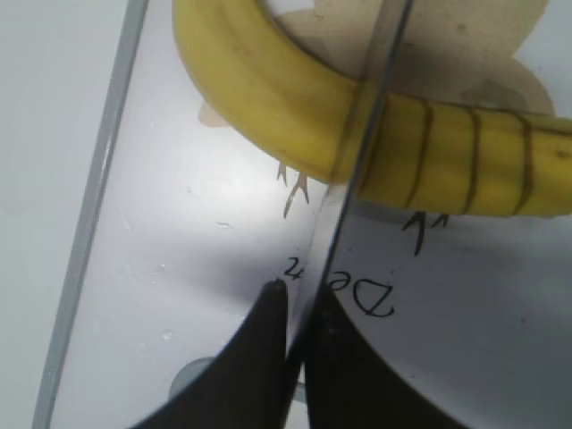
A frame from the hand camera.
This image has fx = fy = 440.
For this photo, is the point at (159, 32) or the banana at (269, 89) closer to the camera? The banana at (269, 89)
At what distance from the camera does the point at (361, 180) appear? ~14.5 cm
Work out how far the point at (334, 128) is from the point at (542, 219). ~8.8 cm
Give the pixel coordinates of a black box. I can't answer that: there isn't a black box in the photo.
